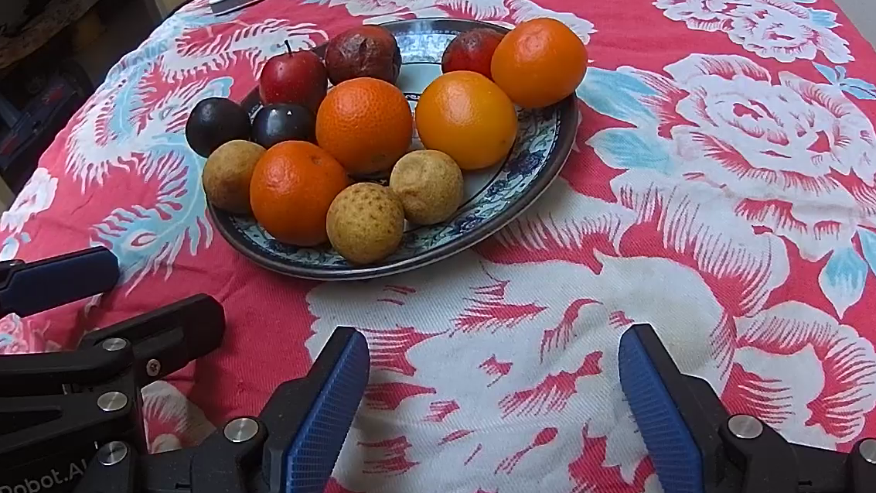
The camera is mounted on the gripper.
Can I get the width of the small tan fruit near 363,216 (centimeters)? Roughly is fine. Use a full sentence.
The real-world width of the small tan fruit near 363,216 is close to 2 centimeters.
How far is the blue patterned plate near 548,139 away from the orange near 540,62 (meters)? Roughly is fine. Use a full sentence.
The distance separating the blue patterned plate near 548,139 and the orange near 540,62 is roughly 0.03 meters.
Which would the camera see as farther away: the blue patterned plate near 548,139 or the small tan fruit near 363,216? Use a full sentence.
Of the pair the blue patterned plate near 548,139 and the small tan fruit near 363,216, the one farther out is the blue patterned plate.
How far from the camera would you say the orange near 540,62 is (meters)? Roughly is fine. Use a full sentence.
The z-distance from the camera to the orange near 540,62 is 0.15 meters.
